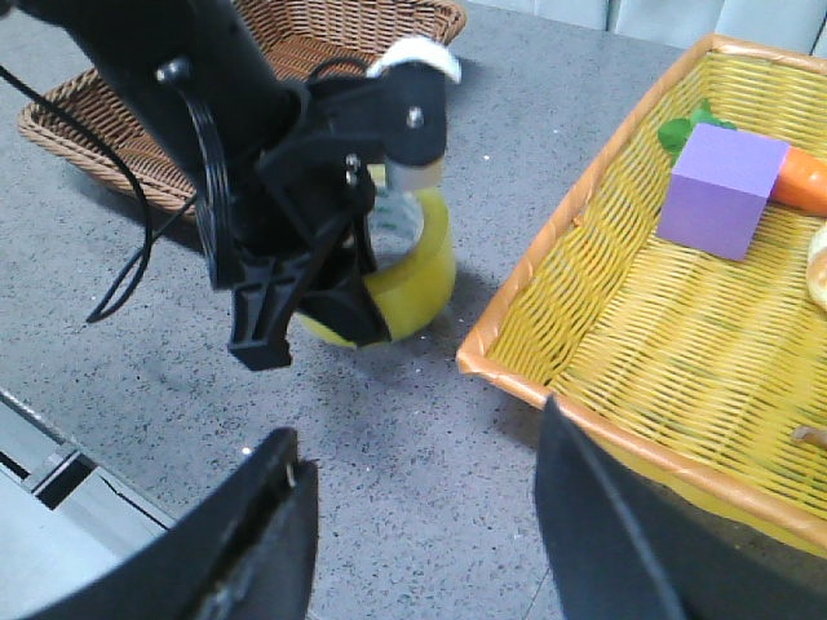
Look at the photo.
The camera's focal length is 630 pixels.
Best lateral move for the gripper to line up with the yellow basket at <681, 354>: right.
The gripper lines up with the purple block at <725, 173> by moving to the right.
The sideways direction that takes the gripper away from the carrot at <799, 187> is left.
For the yellow basket at <681, 354> versus the purple block at <725, 173> in the camera frame, the vertical direction is down.
